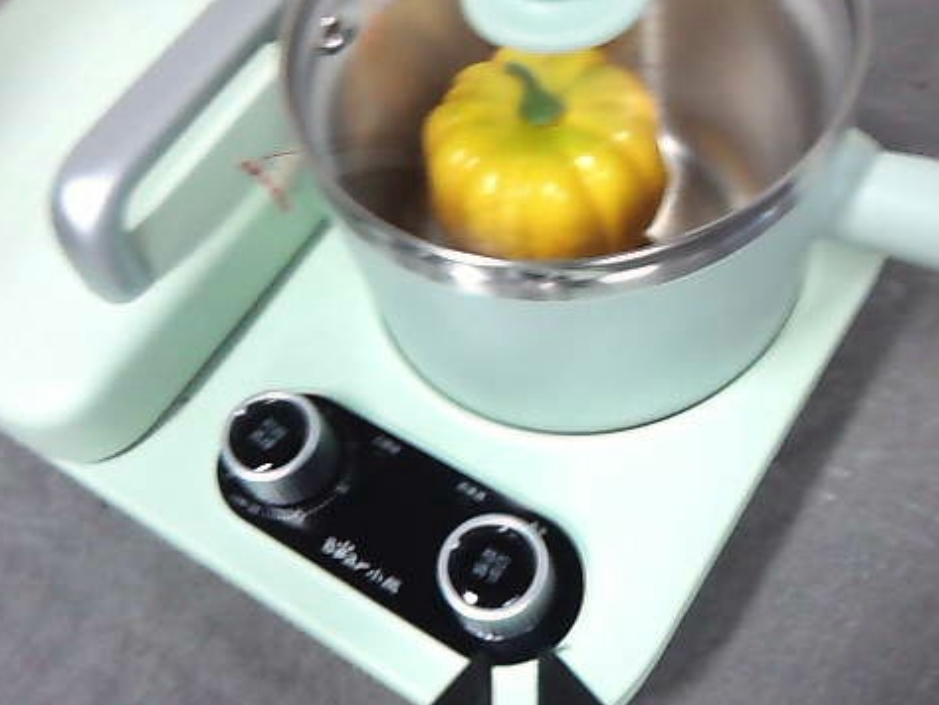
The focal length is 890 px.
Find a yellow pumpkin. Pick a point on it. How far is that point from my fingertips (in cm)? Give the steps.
Where the fingertips would meet: pixel (518, 684), depth ≈ 12.3 cm
Yellow pumpkin: pixel (545, 167), depth ≈ 27.9 cm
Forward = object depth − fingertip depth = 27.9 − 12.3 = 15.6 cm
Right of the fingertips ≈ 1.0 cm
Down from the fingertips ≈ -12.4 cm
Total distance = √(forward² + right² + down²) = √(15.6² + 1.0² + (-12.4)²) = 20.0 cm
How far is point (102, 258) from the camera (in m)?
0.280
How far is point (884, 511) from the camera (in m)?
0.328
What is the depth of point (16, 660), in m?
0.347
